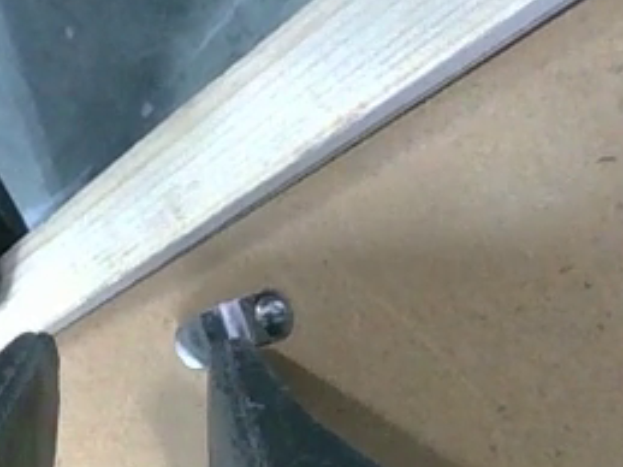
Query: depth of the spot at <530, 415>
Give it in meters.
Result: about 0.134 meters
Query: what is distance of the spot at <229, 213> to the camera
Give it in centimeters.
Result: about 14.6 centimeters
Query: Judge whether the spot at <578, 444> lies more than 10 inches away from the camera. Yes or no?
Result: no
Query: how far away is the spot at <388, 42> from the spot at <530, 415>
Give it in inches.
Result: about 1.9 inches
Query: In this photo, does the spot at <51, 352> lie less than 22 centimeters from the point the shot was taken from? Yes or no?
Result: yes
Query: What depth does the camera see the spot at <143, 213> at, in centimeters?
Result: about 15.1 centimeters
